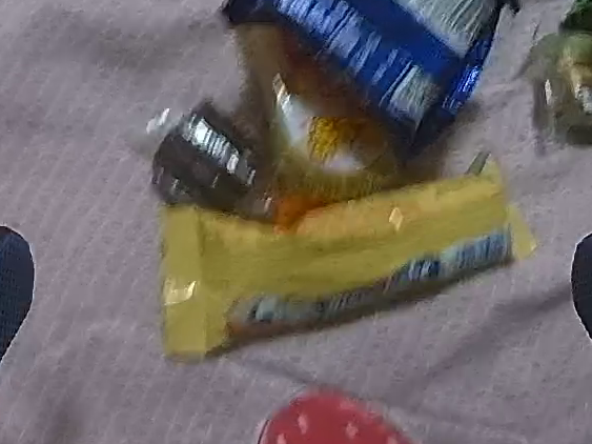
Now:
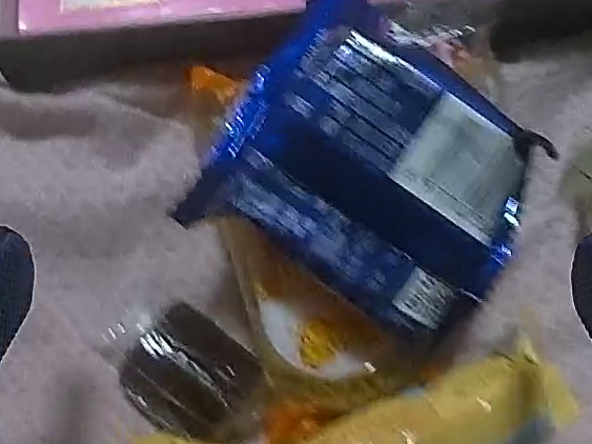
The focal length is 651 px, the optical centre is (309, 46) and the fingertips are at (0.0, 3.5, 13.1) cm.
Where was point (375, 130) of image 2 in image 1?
out of view
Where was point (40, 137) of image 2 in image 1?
out of view
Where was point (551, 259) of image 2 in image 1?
[512, 119]
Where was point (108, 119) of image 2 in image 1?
out of view
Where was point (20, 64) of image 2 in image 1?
out of view
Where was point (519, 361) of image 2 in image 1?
[487, 179]
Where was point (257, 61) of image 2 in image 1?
out of view
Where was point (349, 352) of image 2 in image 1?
[348, 152]
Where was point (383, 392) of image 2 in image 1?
[374, 188]
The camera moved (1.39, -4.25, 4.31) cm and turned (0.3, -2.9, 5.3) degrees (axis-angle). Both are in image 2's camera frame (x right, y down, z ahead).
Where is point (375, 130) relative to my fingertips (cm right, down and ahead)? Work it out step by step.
Match in image 1: out of view, so can't triangulate
Estimated depth ≈ 13.1 cm
Right of the camera = (x - centre x) · depth / focal length = (375 - 309) · 13.1 / 651 = 1.3 cm
Down from the camera = (y - centre y) · depth / focal length = (130 - 46) · 13.1 / 651 = 1.7 cm
Offset = (right, down, depth) - fingertips = (1.3, 1.7, 13.1) - (0.0, 3.5, 13.1) = (1.3, -1.8, 0.0) cm
If I closed now, would that point be between the fingertips? maybe
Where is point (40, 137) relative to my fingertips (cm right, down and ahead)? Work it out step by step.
Match in image 1: out of view, so can't triangulate
Estimated depth ≈ 16.3 cm
Right of the camera ≈ -7.2 cm
Down from the camera ≈ 2.4 cm
Offset = (right, down, depth) - fingertips = (-7.2, 2.4, 16.3) - (0.0, 3.5, 13.1) = (-7.2, -1.1, 3.2) cm
If I closed now, would that point be between the fingertips? no
